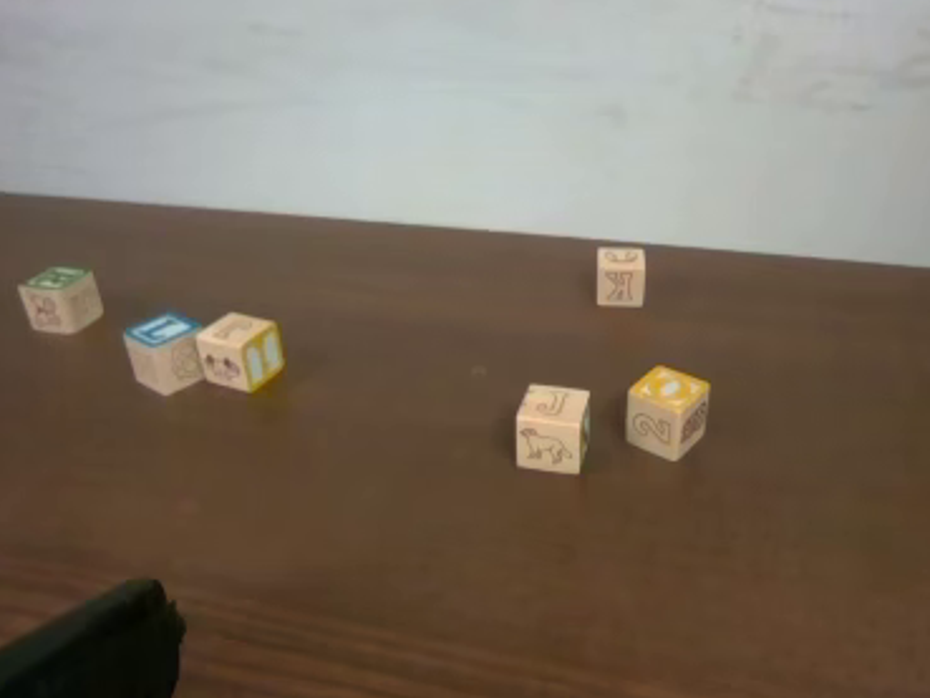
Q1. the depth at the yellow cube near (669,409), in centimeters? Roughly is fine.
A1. 39 centimeters

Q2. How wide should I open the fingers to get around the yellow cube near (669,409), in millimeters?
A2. 41 millimeters

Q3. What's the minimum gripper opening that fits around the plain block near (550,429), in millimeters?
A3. 33 millimeters

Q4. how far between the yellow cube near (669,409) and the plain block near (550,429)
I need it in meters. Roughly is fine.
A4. 0.06 meters

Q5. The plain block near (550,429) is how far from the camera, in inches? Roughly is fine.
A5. 15 inches

